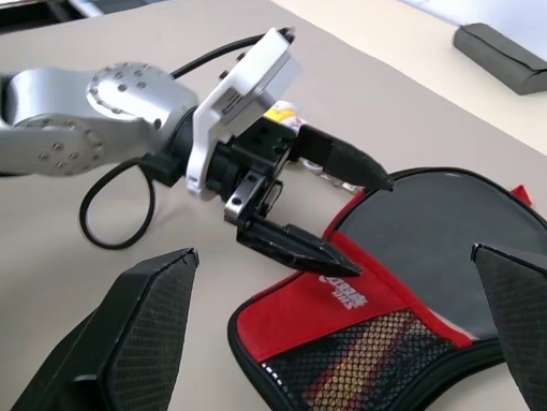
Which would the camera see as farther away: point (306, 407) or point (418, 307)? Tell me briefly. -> Point (418, 307) is the more distant one.
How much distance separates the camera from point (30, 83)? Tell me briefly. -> Point (30, 83) sits about 25.6 cm away.
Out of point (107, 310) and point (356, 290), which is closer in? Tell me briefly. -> That's point (107, 310).
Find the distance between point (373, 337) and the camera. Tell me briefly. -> Estimated at 26.7 cm.
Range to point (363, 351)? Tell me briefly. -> Estimated at 26.1 cm.
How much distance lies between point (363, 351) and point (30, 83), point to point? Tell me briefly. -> ~25.7 cm
